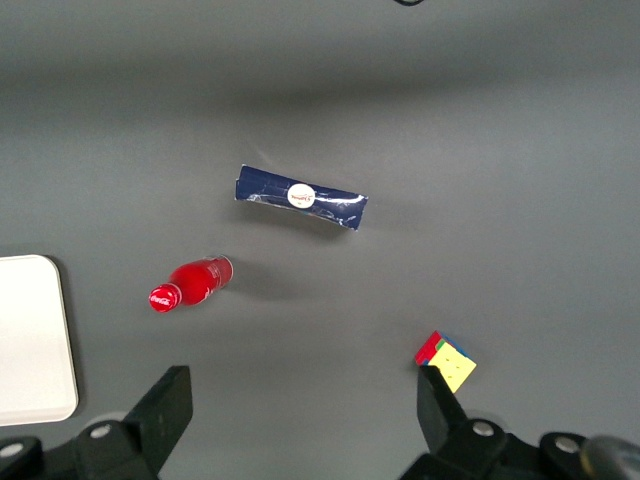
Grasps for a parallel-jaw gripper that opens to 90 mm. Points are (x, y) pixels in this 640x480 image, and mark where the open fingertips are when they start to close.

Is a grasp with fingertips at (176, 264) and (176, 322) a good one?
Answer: Yes

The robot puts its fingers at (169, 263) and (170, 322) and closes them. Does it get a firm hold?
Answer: Yes

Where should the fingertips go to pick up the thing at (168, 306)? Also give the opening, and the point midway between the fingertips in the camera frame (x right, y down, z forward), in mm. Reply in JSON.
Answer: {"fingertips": [[167, 271], [190, 308]], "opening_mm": 50, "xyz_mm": [-166, 57, 439]}

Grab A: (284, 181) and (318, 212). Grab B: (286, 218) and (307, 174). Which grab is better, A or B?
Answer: B

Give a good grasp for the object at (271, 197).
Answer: [[295, 219], [307, 174]]

